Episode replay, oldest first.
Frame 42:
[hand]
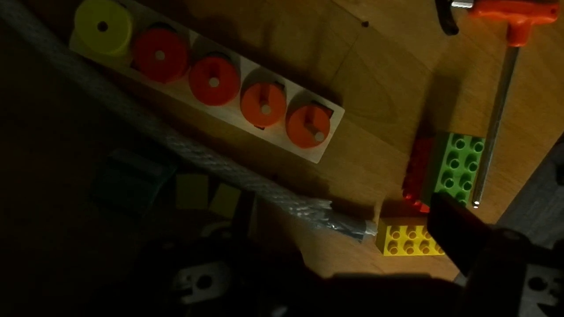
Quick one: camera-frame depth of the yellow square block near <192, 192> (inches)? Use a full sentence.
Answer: In camera coordinates, the yellow square block near <192, 192> has a depth of 11.0 inches.
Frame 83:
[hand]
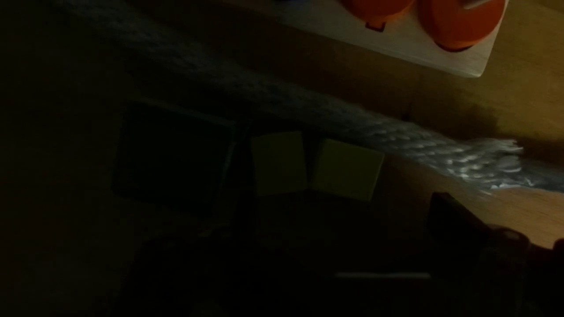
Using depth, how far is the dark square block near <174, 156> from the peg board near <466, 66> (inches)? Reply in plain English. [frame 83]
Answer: Straight-line distance, the dark square block near <174, 156> to the peg board near <466, 66>: 5.8 inches.
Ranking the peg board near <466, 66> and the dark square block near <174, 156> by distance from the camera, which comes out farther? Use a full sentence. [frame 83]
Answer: Of the peg board near <466, 66> and the dark square block near <174, 156>, the one with the larger depth is the peg board.
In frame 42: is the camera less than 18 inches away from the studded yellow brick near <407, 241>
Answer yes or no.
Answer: Yes
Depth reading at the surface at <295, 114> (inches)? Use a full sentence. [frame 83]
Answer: The z-distance from the camera to the surface at <295, 114> is 6.5 inches.
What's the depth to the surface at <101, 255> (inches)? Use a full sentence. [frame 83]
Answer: The estimated depth of the surface at <101, 255> from the camera is 7.2 inches.
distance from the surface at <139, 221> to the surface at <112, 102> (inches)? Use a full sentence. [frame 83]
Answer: Taking depth into account, the surface at <139, 221> and the surface at <112, 102> are 2.6 inches apart.
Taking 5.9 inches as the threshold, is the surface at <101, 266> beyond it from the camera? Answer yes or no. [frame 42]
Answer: Yes
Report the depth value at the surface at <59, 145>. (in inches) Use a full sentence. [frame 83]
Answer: In camera coordinates, the surface at <59, 145> has a depth of 6.7 inches.
